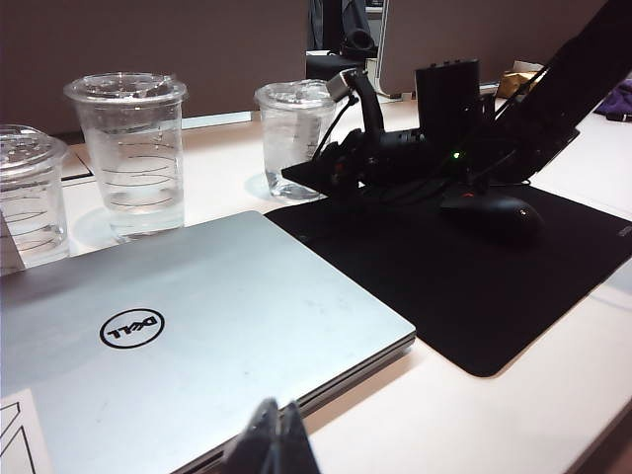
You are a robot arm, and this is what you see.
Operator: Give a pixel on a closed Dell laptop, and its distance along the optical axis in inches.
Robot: (197,325), 12.3 inches
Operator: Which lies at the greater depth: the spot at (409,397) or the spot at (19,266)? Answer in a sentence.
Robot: Checking the spot at (409,397) against the spot at (19,266), the farther from the camera turns out to be the spot at (19,266).
